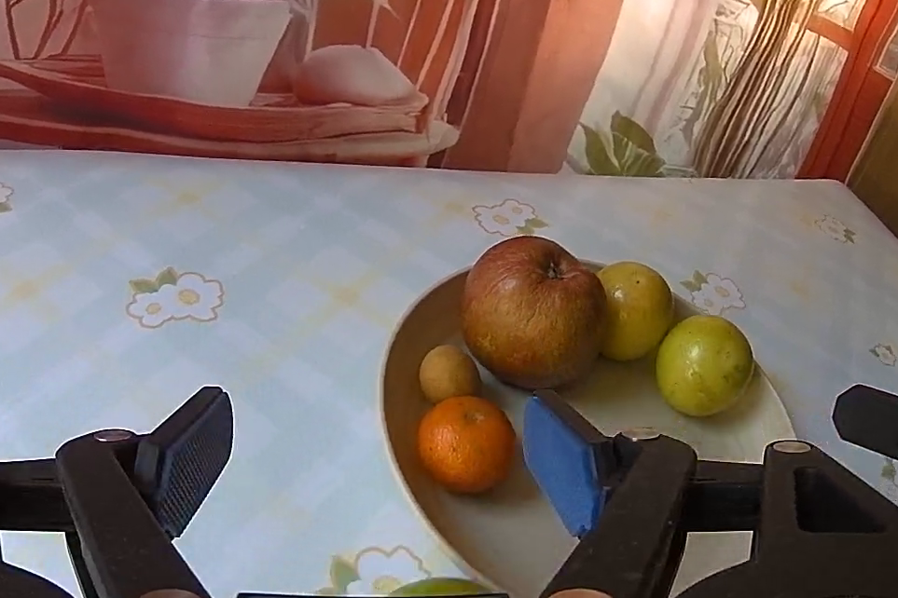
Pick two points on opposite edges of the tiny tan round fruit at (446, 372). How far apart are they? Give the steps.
Actual span ≈ 2.3 cm
Edge pixels: (418, 378), (476, 366)
Span in the image = sqrt((476 - 418)^2 + (378 - 366)^2) = 59 px
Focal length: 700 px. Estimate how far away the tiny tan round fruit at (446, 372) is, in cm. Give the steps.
Depth = focal length * actual span / span in the image = 700 * 2.3 / 59 = 27.3 cm
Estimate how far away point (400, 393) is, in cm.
26.7
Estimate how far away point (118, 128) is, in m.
0.491
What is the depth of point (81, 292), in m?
0.305
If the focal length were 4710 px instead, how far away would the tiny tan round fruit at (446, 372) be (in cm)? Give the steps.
Depth = focal length * actual span / span in the image = 4710 * 2.3 / 59 = 183.6 cm
